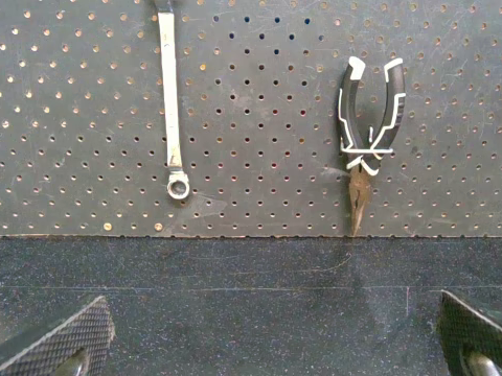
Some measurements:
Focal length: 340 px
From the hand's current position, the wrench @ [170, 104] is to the left.
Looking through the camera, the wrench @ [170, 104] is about 12 inches away.
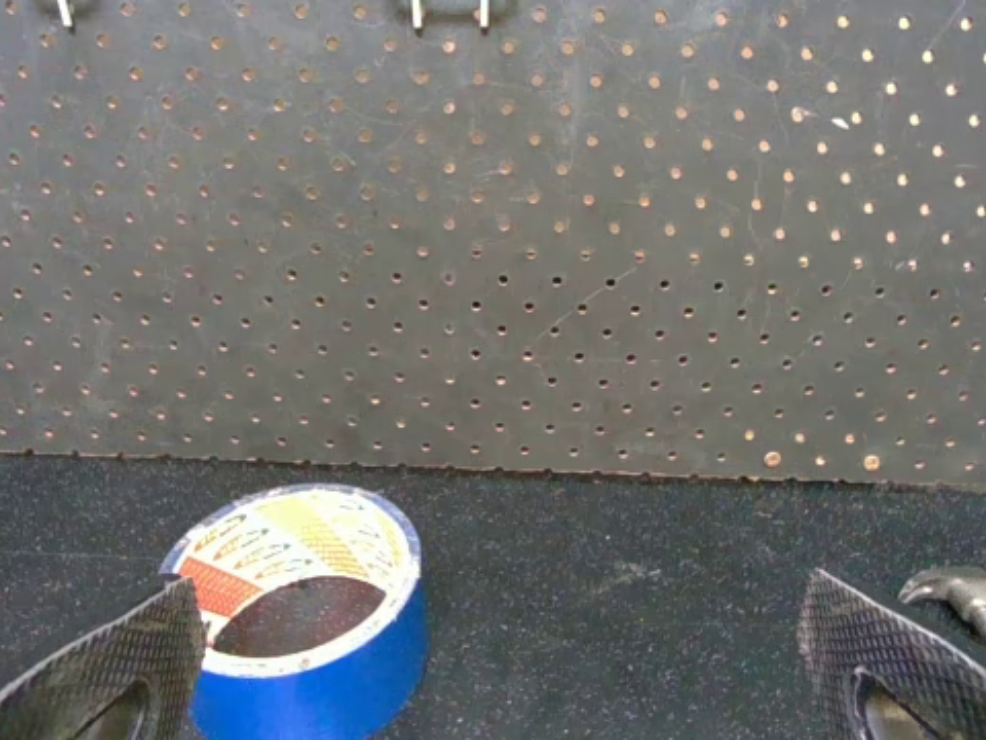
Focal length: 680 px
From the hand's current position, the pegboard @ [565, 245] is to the right.
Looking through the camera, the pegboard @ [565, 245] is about 13 inches away.
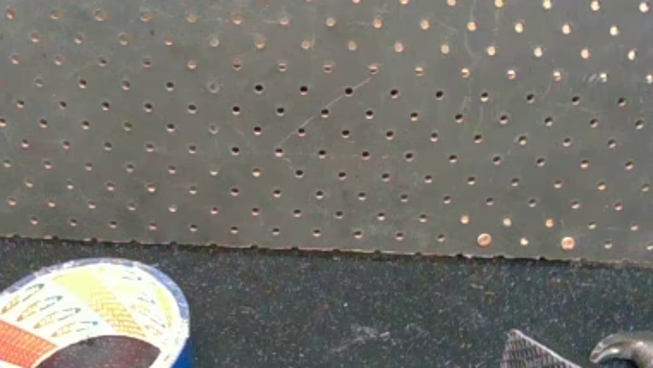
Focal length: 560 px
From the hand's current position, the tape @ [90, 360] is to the left.
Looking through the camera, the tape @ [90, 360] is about 11 inches away.
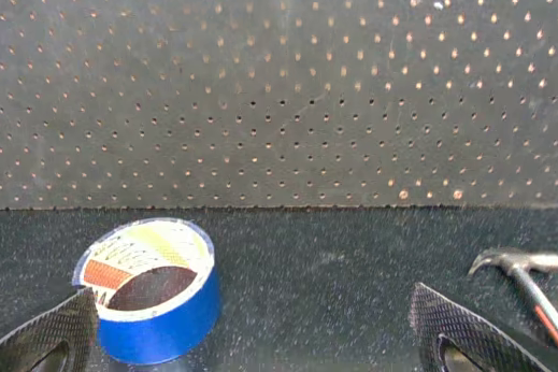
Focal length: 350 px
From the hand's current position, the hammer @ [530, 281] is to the right.
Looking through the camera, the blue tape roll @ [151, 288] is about 11 inches away.
